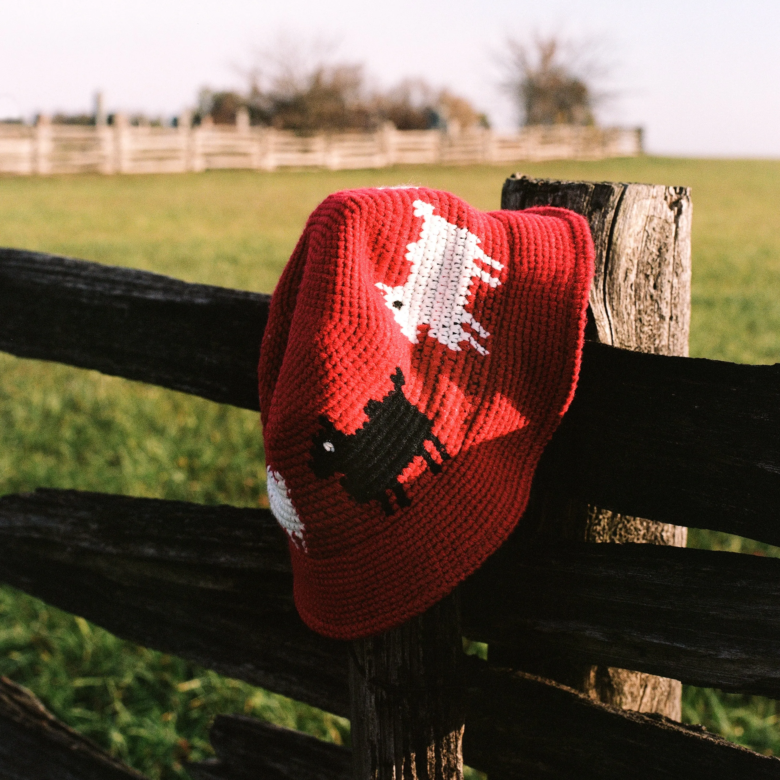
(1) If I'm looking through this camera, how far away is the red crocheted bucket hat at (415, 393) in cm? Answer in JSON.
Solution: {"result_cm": 74.8}
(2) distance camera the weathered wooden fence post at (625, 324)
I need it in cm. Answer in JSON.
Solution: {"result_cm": 87.8}
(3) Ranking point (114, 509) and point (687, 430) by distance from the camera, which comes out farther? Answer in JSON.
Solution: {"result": "point (114, 509)"}
